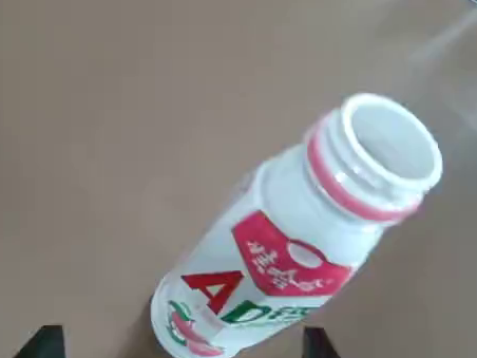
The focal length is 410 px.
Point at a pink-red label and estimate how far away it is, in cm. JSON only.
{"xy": [286, 267], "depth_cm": 15.3}
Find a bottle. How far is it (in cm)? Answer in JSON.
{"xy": [305, 220], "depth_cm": 14.2}
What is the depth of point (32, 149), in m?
0.301
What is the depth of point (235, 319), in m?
0.187
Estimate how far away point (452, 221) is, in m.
0.416
